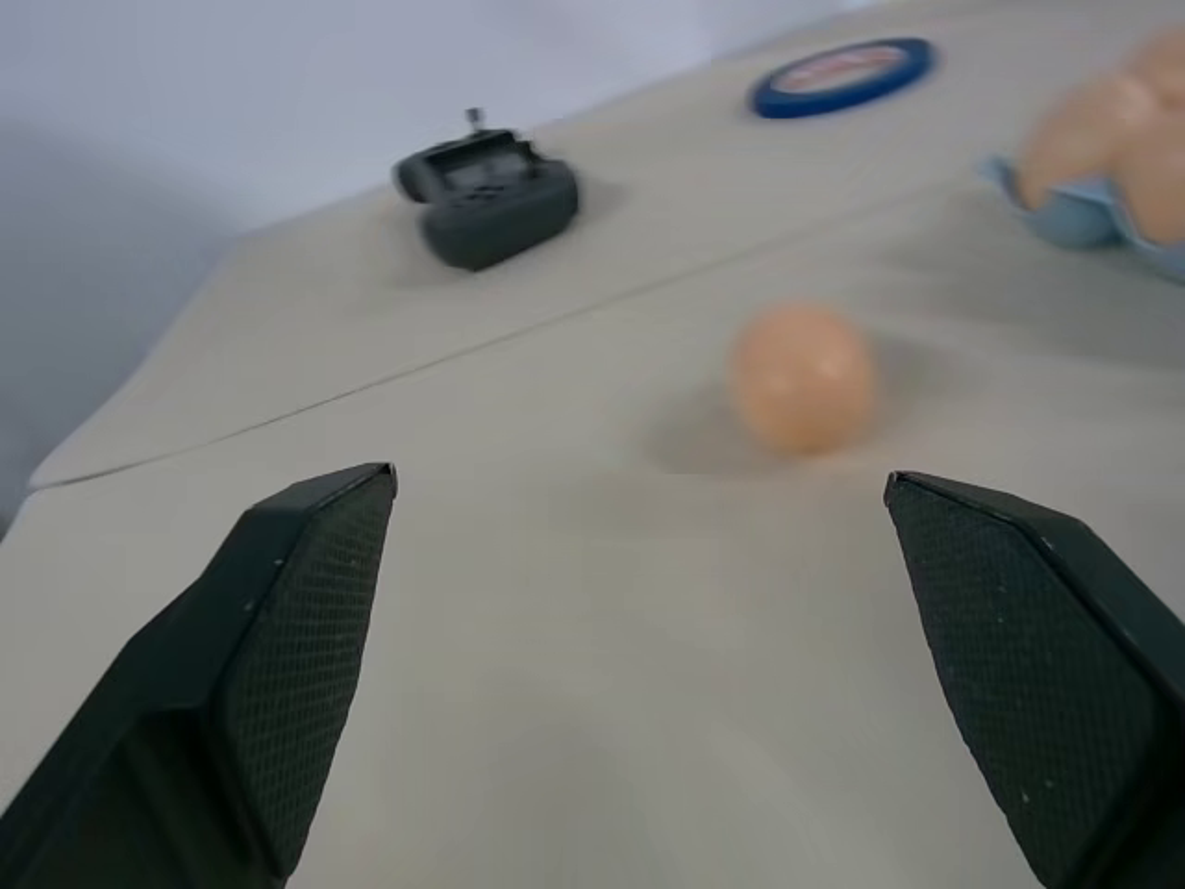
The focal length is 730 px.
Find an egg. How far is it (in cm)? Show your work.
Position in the image: (1076, 143)
Edge pixels: (1020, 200), (1138, 82)
Size in the image = sqrt((1138 - 1020)^2 + (200 - 82)^2) = 167 px
Real size ≈ 5.4 cm
Distance = focal length * real size / size in the image = 730 * 5.4 / 167 = 23.6 cm
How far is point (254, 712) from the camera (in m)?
0.061
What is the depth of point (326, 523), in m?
0.077
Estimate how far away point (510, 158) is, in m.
0.482
